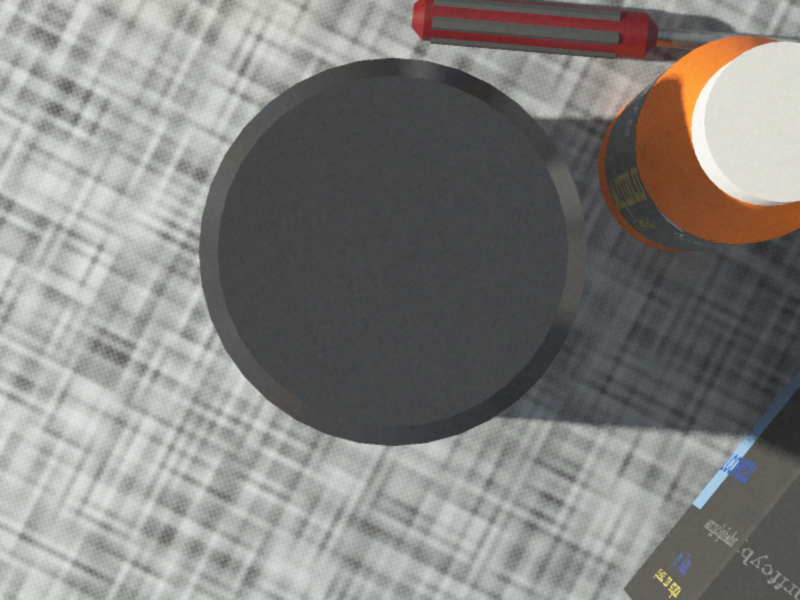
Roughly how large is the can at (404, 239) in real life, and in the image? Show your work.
Actual size ≈ 7.3 cm
Edge pixels: (256, 388), (529, 115)
Size in the image = √((529 - 256)² + (388 - 115)²) = 386 px
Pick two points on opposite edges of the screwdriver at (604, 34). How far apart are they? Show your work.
Actual size ≈ 1.3 cm
Edge pixels: (603, 57), (607, 6)
Size in the image = √((607 - 603)² + (57 - 6)²) = 51 px
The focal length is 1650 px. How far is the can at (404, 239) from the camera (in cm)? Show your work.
Distance = focal length · actual size / size in the image = 1650 · 7.3 / 386 = 31.2 cm
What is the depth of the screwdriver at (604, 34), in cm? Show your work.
Distance = focal length · actual size / size in the image = 1650 · 1.3 / 51 = 42.1 cm
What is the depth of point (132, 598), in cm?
42.0
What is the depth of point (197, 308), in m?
0.42
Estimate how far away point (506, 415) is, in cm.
42.0
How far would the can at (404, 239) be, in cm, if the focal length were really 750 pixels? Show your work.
Distance = focal length · actual size / size in the image = 750 · 7.3 / 386 = 14.2 cm
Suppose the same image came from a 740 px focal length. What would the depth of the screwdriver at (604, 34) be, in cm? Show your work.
Distance = focal length · actual size / size in the image = 740 · 1.3 / 51 = 18.9 cm
